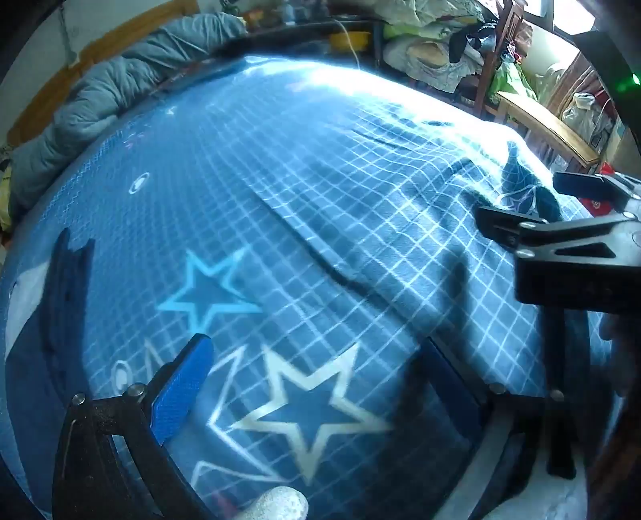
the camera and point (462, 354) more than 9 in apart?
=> no
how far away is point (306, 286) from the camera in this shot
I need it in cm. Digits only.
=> 16.9
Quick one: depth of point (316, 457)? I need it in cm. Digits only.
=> 11.4
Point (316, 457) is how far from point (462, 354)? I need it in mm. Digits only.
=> 108
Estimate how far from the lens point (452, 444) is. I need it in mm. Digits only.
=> 102
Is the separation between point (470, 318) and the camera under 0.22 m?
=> yes
